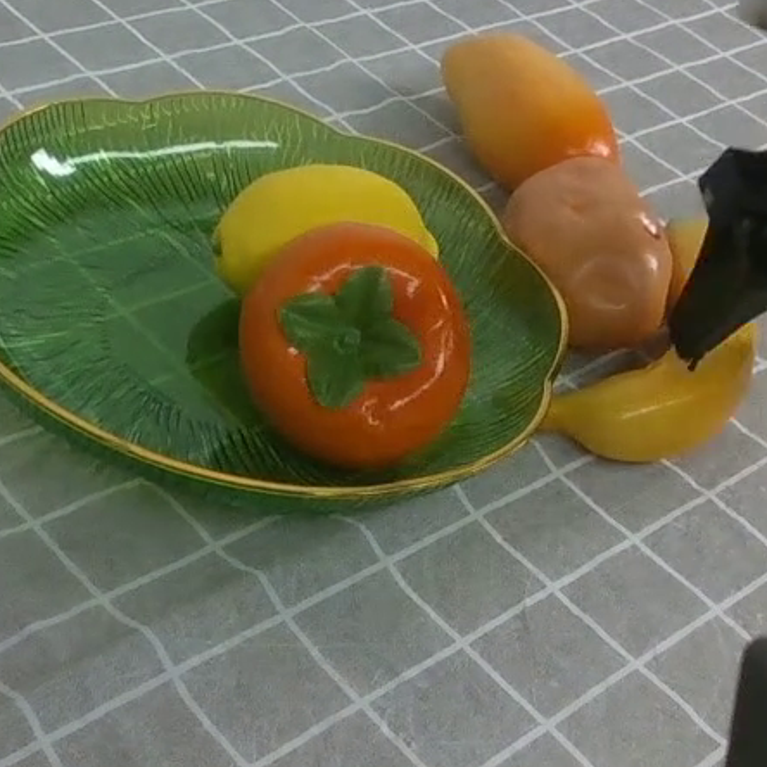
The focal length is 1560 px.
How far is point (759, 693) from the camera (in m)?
0.11
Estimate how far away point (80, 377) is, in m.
0.62
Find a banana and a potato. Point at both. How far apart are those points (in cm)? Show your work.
Banana: pixel (643, 417), depth ≈ 62.2 cm
Potato: pixel (581, 221), depth ≈ 66.5 cm
Offset across the image ≈ 8.3 cm
Depth offset = 66.5 − 62.2 = 4.3 cm
Distance = √(offset across the image² + depth offset²) = √(8.3² + 4.3²) = 9.3 cm
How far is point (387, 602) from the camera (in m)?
0.56
